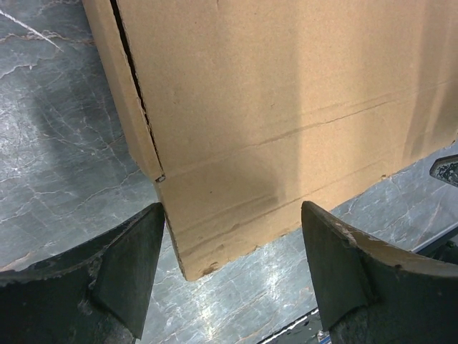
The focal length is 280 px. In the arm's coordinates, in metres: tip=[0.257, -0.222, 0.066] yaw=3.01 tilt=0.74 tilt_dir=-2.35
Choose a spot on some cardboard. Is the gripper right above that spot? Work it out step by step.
Cardboard: pixel (260, 107)
Spot straight below the gripper: (228, 207)
Offset right in the image ~ 0.007 m
Offset up in the image ~ 0.053 m
Image right, in the arm's axes = (cos(yaw), sin(yaw)) = (cos(3.01), sin(3.01)) = (-0.991, 0.131)
Image up, in the arm's axes = (-sin(yaw), cos(yaw)) = (-0.131, -0.991)
Move = offset right * image right + offset up * image up = 0.007 * (-0.991, 0.131) + 0.053 * (-0.131, -0.991) = (-0.014, -0.052) m
Target = tip + move = (0.257, -0.222) + (-0.014, -0.052) = (0.243, -0.274) m
Length of the move = sqrt((-0.014)**2 + (-0.052)**2) = 0.054 m
Lined up (within 0.02 m)? 0.054 >= 0.02, so no
